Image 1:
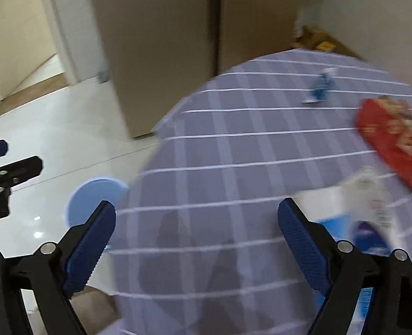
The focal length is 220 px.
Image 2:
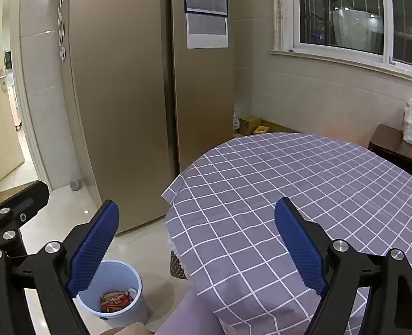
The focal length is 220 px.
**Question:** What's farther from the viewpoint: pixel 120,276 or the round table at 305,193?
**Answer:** Pixel 120,276 is further away.

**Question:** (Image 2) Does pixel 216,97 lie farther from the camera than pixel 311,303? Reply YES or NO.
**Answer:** YES

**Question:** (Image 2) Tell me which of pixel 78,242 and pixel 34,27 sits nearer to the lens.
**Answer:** Pixel 78,242.

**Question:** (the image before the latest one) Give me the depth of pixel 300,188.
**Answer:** Somewhere near 17.4 centimeters.

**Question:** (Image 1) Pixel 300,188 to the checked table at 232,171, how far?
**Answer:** ~5.9 centimeters

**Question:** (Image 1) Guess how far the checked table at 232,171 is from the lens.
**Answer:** It's about 18.2 centimeters away.

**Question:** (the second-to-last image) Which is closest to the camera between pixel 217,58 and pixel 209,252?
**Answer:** Pixel 209,252 is nearer the lens.

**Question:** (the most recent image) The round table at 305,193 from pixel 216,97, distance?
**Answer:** They're about 94.3 centimeters apart.

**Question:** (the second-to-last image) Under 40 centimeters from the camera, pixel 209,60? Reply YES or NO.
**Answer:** NO

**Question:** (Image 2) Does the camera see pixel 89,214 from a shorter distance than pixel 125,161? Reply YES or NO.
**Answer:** NO

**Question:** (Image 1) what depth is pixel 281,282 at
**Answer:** Around 13.4 centimeters.

